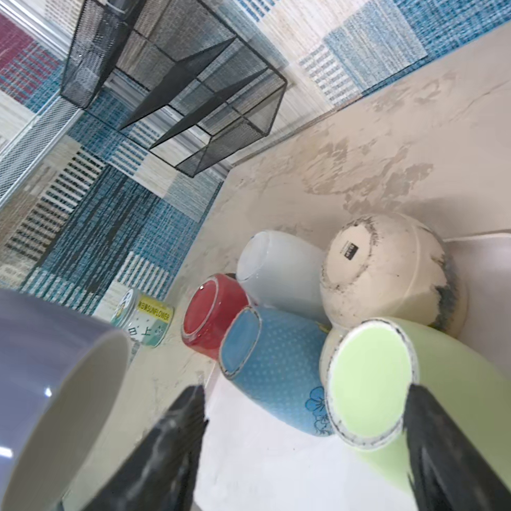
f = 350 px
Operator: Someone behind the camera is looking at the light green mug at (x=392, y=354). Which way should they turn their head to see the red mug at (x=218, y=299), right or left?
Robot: Left
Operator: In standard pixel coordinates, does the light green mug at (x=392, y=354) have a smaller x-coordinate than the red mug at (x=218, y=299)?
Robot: No
